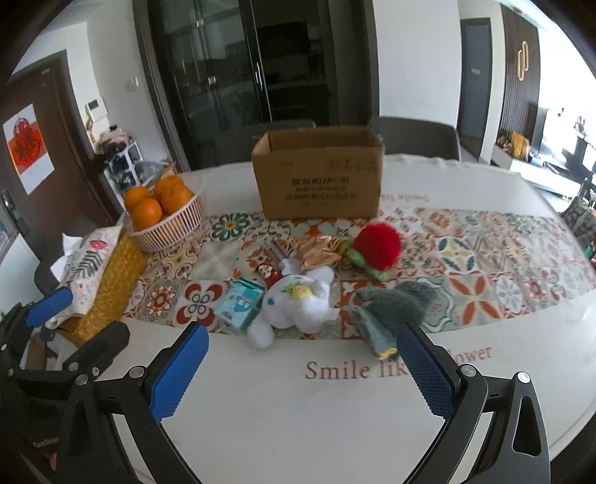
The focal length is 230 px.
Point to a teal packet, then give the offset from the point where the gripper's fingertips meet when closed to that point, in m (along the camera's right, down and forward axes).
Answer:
(240,303), offset (-0.087, 0.031, 0.183)

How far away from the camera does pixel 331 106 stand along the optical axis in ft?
4.681

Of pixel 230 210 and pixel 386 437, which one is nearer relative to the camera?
pixel 386 437

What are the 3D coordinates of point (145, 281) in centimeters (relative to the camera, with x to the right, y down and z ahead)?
(-33.2, 5.3, 40.5)

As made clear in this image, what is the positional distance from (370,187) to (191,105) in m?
1.659

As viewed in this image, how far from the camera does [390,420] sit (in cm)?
20.7

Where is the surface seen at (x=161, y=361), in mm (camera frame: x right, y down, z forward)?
(-56, 42, 73)

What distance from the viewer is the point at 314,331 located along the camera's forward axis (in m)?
0.288

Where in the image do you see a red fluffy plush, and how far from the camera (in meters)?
[376,247], 0.319 meters

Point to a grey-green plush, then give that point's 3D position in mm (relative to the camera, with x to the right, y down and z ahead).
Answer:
(395, 302), at (119, 58, 272)

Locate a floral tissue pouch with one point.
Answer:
[87,268]

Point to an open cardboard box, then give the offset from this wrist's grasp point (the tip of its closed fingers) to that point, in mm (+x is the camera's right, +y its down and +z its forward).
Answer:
(320,171), offset (32, -183, 247)

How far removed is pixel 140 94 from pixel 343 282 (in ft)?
6.369

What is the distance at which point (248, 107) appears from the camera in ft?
4.385

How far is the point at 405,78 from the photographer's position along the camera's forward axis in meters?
0.998

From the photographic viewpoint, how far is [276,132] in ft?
1.505

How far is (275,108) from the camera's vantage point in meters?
2.797

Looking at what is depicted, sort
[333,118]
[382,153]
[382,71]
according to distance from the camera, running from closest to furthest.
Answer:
[382,153], [382,71], [333,118]

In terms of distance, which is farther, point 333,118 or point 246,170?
point 333,118

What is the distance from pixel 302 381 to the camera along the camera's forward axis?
25.8 centimetres

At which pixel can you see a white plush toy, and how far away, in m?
[298, 302], 0.270 m

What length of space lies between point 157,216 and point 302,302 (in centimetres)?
36.4

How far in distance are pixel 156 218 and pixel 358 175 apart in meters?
0.410
